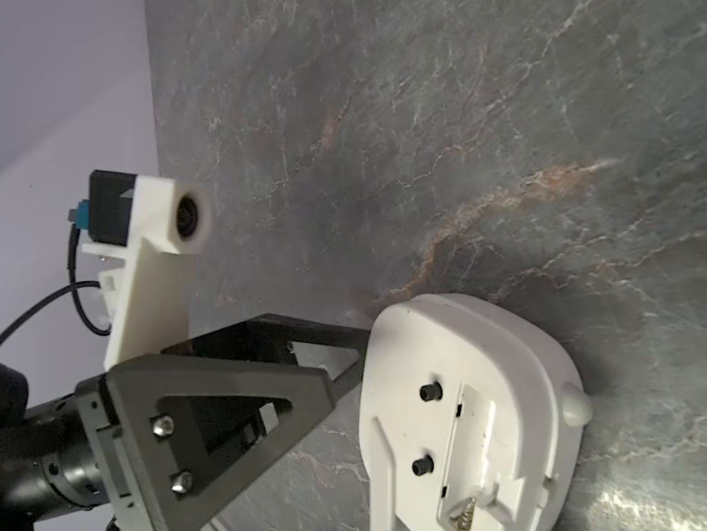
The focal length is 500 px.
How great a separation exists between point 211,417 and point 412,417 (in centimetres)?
7.9

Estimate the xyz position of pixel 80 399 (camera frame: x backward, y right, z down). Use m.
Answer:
(-0.188, -0.099, 0.047)

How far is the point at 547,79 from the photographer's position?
0.606 ft

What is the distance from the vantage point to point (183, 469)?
179mm

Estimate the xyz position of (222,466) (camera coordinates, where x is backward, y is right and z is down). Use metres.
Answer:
(-0.185, -0.048, 0.070)

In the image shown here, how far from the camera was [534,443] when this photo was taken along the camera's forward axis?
16.0 centimetres

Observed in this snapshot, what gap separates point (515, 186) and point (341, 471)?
21.1 centimetres

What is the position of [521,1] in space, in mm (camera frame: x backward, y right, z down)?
(-194, 65, -92)

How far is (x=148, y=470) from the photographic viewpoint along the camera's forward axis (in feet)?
0.567

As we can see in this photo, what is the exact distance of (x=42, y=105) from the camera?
2.075 feet

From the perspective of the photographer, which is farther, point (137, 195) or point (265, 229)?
point (265, 229)

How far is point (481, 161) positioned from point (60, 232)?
23.00 inches

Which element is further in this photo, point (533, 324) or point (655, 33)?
point (533, 324)

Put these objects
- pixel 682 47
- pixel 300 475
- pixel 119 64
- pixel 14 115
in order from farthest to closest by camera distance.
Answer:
pixel 119 64 > pixel 14 115 > pixel 300 475 > pixel 682 47

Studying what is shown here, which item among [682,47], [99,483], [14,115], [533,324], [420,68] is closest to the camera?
[682,47]

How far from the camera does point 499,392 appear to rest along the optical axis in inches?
6.38

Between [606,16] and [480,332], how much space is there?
0.349ft

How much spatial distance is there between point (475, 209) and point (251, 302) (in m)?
0.257

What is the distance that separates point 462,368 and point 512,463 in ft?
0.113

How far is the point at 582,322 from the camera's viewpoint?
0.573 feet

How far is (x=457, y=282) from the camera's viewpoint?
0.745 ft

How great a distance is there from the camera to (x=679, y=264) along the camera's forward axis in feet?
0.482

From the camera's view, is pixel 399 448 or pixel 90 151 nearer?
pixel 399 448
